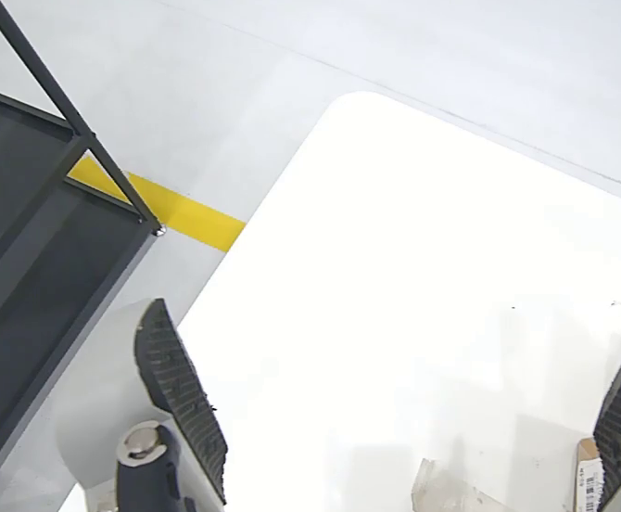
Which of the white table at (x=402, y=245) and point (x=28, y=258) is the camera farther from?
point (x=28, y=258)

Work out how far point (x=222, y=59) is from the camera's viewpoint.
about 1.47 meters

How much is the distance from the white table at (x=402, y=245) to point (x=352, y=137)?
about 0.15 meters

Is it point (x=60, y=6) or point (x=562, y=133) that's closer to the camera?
point (x=562, y=133)

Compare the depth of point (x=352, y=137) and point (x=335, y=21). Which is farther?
point (x=335, y=21)

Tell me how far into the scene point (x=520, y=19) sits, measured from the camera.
about 1.50 meters

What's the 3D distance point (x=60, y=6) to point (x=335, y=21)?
about 0.89 meters

